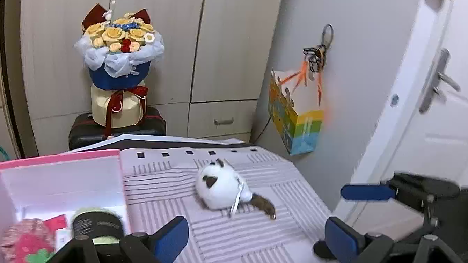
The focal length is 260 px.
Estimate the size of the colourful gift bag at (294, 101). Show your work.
Actual size ≈ 28.9 cm
Opposite edges: (292, 71), (298, 154)
Apparent size = √((298 - 292)² + (154 - 71)²) = 83 px
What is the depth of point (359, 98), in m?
0.714
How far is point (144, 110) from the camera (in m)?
0.795
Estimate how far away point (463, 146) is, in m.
0.964
